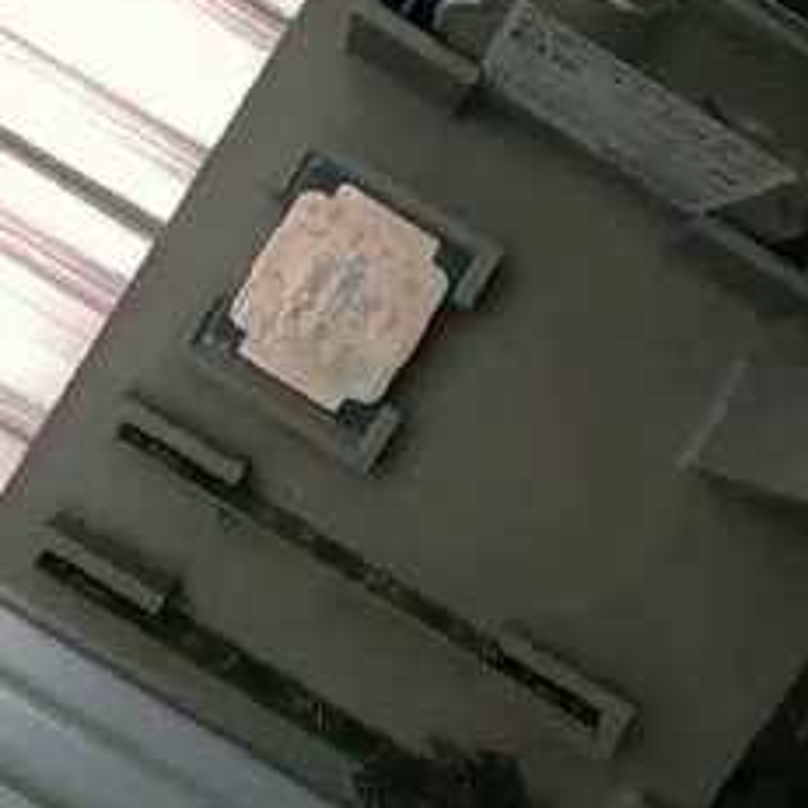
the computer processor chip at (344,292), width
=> That'd be about 4.4 centimeters.
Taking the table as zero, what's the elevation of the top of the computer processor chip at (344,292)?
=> Its top is 2.1 centimeters up.
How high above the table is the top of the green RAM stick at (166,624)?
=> Its top is 3.3 centimeters up.
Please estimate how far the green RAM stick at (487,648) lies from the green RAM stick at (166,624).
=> The distance is about 7.9 centimeters.
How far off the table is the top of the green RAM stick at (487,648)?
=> It reaches 3.3 centimeters.
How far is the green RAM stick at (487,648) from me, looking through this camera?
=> That's 33.6 centimeters.
